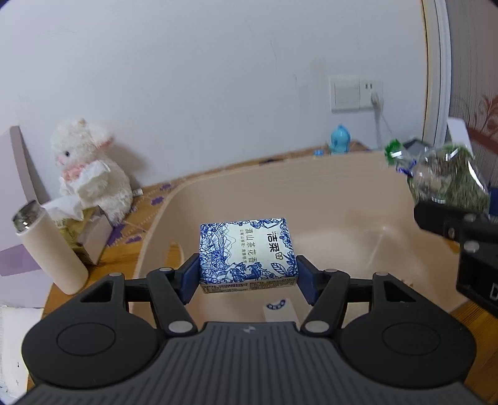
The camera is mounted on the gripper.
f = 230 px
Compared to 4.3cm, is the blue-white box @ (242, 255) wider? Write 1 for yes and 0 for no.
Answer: 1
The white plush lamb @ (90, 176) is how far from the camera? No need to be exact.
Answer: approximately 35cm
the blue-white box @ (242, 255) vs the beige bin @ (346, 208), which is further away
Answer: the beige bin
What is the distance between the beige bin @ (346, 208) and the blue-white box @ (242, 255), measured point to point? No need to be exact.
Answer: approximately 20cm
